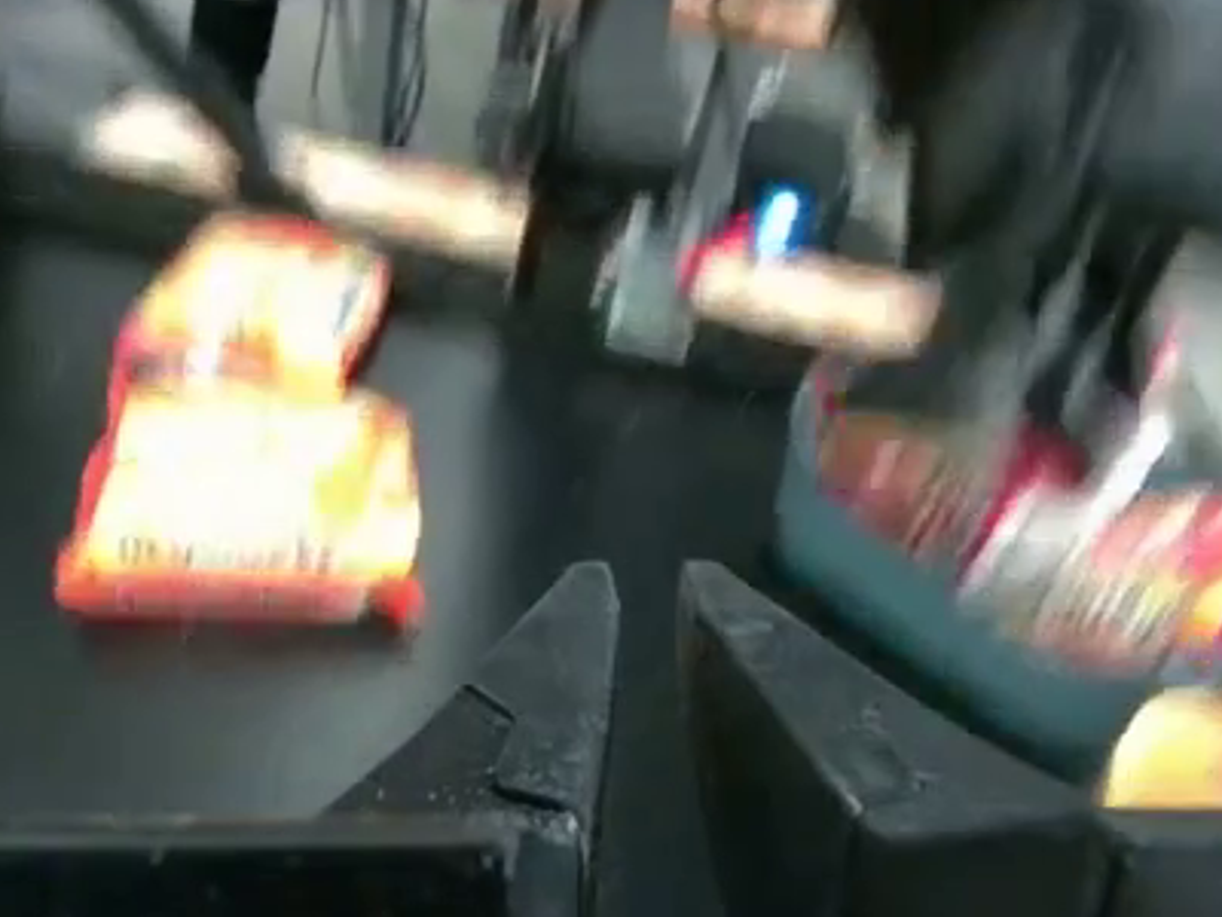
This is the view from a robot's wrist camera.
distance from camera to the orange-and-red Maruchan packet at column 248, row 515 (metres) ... 0.382
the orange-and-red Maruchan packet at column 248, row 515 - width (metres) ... 0.127
